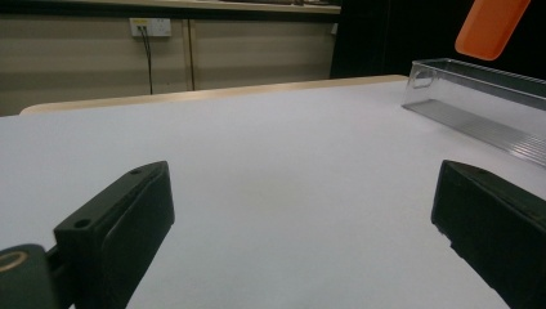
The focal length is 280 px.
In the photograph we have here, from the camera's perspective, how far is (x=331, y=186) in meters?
0.264

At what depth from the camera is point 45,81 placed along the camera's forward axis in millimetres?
1188

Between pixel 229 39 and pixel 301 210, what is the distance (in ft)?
4.807

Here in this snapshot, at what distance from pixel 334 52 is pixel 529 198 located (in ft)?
5.054

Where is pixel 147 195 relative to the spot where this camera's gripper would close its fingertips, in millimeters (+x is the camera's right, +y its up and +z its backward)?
(-45, -4, 34)

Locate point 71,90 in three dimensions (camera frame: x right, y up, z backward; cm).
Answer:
(-91.2, 28.9, -125.0)

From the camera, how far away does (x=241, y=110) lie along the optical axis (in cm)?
40.5

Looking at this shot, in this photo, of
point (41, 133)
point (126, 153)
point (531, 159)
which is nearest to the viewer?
point (126, 153)

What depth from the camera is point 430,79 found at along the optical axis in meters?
0.419

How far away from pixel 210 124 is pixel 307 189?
16.8cm

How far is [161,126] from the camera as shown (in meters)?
0.343

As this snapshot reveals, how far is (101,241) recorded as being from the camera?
0.199 feet

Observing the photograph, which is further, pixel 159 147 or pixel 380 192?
pixel 159 147

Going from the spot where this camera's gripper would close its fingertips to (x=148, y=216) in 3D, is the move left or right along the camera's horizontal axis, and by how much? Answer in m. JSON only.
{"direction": "left", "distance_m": 0.045}

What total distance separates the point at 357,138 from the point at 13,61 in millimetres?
1414

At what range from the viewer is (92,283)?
0.201 feet

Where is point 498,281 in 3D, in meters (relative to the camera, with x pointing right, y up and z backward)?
(0.055, -0.031, -0.068)

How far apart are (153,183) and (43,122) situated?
1.134ft

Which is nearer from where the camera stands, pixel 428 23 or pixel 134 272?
pixel 134 272

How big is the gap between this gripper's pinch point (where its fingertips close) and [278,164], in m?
0.177

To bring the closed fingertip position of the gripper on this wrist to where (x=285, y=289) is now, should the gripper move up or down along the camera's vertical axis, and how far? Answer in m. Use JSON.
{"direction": "down", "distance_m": 0.075}

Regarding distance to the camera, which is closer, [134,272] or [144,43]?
[134,272]

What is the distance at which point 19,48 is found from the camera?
1099 millimetres

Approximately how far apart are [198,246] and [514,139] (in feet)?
1.344

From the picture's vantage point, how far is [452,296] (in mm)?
173

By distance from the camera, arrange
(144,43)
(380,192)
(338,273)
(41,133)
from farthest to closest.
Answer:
1. (144,43)
2. (41,133)
3. (380,192)
4. (338,273)

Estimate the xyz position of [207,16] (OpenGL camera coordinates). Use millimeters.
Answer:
(-247, 523, -1048)
